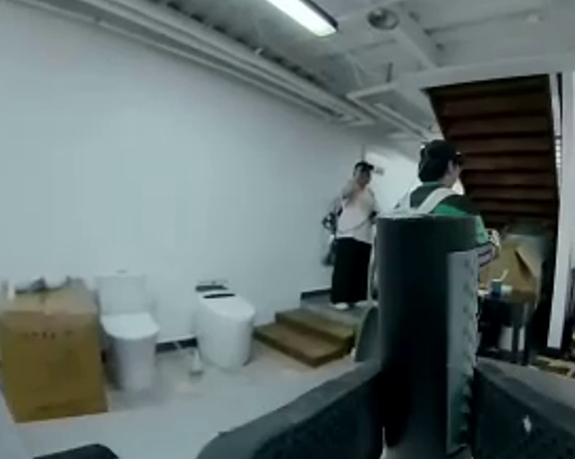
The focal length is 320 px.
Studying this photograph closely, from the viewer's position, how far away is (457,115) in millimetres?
2990

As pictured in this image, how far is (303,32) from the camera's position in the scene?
2.706 metres

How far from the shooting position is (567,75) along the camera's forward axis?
185.6cm

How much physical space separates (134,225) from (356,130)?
2986 mm

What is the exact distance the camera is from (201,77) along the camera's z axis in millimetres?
2961

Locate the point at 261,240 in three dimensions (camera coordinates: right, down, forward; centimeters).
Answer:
(-28.1, 11.2, 357.4)

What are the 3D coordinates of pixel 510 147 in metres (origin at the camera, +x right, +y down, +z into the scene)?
(2.347, -0.918, 2.809)

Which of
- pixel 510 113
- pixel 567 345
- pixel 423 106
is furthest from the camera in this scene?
pixel 423 106

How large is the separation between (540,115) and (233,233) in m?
3.326

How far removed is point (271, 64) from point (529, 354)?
329.3cm

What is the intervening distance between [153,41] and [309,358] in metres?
2.893

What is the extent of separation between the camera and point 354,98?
10.648 ft

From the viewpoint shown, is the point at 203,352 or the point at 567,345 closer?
the point at 567,345

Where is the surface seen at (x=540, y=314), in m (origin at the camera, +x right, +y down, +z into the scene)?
(1.966, 0.754, 2.004)

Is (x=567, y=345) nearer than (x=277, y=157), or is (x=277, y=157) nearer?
(x=567, y=345)

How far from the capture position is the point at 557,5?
1.343 m

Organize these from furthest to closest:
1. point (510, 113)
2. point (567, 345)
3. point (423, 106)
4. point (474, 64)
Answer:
point (423, 106)
point (510, 113)
point (474, 64)
point (567, 345)

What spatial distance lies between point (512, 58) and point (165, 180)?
3.046m

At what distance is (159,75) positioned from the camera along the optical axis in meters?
2.730

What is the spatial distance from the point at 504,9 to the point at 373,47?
4.253ft

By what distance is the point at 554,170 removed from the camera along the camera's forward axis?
262.6 centimetres

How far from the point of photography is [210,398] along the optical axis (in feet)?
7.363

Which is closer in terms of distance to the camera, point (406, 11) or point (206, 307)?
point (406, 11)
